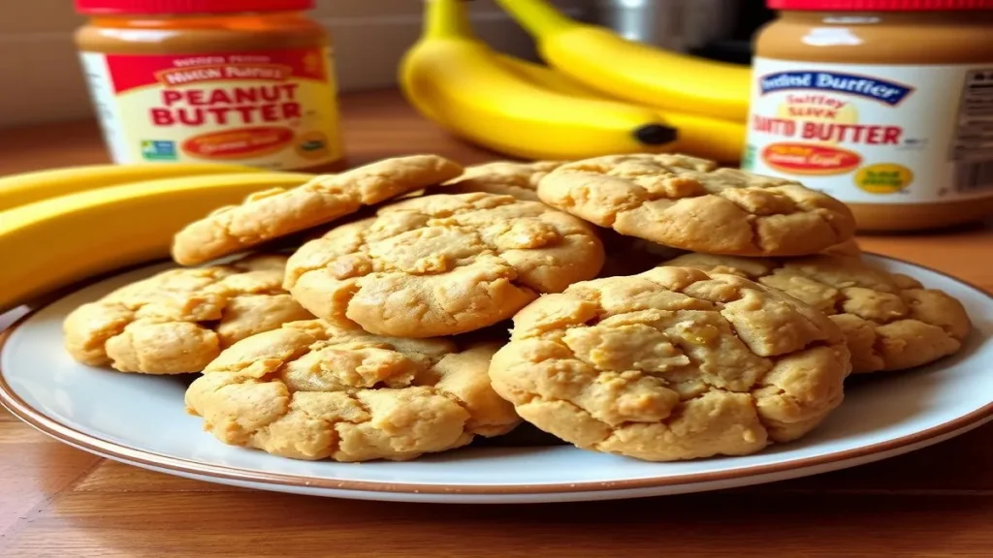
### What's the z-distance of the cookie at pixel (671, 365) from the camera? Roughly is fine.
26 cm.

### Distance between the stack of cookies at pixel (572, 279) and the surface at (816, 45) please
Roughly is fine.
14 cm.

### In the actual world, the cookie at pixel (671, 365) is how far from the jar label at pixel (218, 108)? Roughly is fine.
22 cm.

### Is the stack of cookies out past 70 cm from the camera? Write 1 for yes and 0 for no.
0

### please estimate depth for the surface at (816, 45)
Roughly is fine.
38 cm.

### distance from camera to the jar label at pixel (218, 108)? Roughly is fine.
42 cm.

